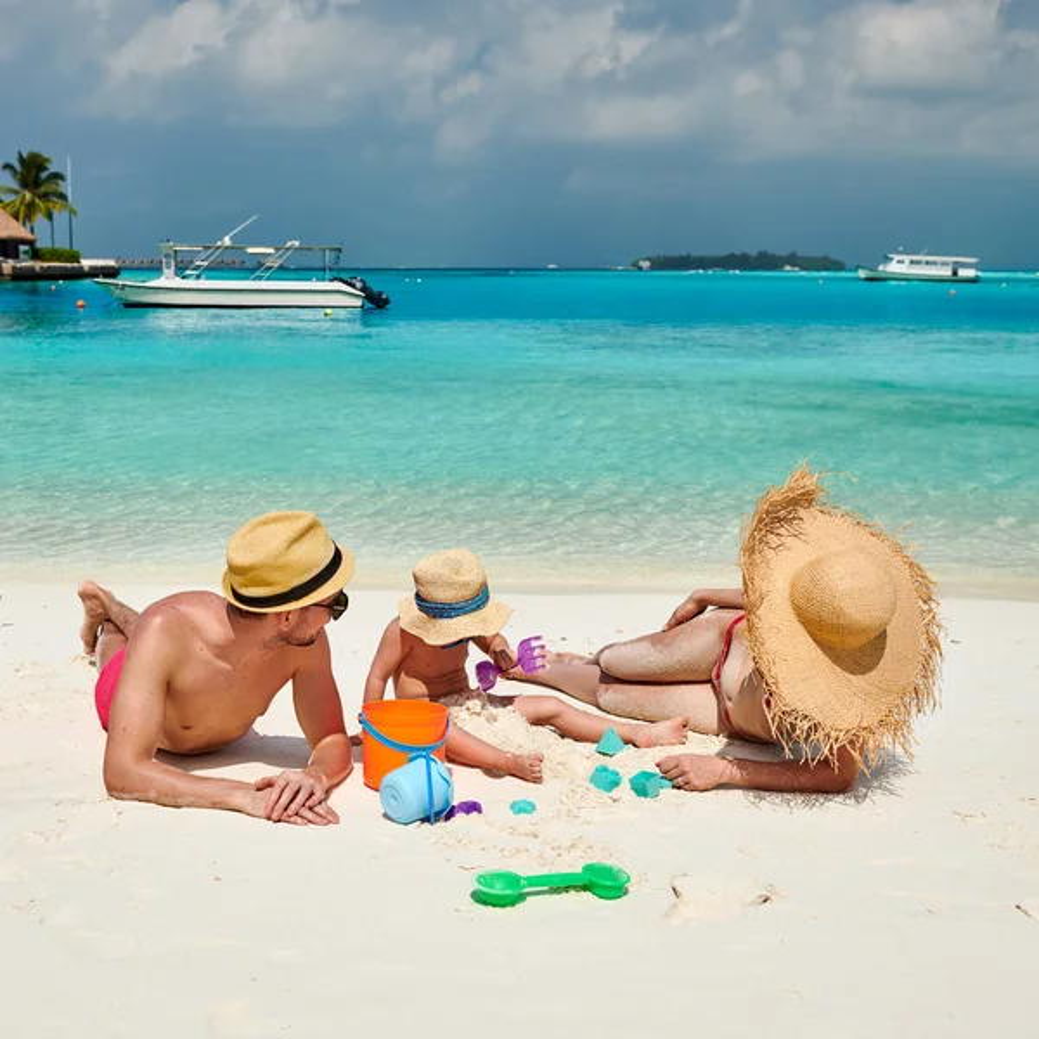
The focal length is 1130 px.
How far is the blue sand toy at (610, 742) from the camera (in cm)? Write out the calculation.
Opposite edges: (614, 729), (598, 753)
True size ≈ 11.4 cm
Size in pixels = √((614 − 598)² + (753 − 729)²) = 29 px
Distance = focal length × true size / size in pixels = 1130 × 11.4 / 29 = 444.2 cm
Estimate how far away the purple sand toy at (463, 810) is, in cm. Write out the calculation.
Opposite edges: (443, 817), (482, 809)
True size ≈ 13.5 cm
Size in pixels = √((482 − 443)² + (817 − 809)²) = 40 px
Distance = focal length × true size / size in pixels = 1130 × 13.5 / 40 = 381.4 cm
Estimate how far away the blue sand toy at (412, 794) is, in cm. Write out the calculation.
Opposite edges: (379, 789), (454, 790)
True size ≈ 24.1 cm
Size in pixels = √((454 − 379)² + (790 − 789)²) = 75 px
Distance = focal length × true size / size in pixels = 1130 × 24.1 / 75 = 363.1 cm
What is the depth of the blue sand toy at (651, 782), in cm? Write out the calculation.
Opposite edges: (629, 784), (670, 784)
True size ≈ 14.4 cm
Size in pixels = 670 − 629 = 41 px
Distance = focal length × true size / size in pixels = 1130 × 14.4 / 41 = 396.9 cm
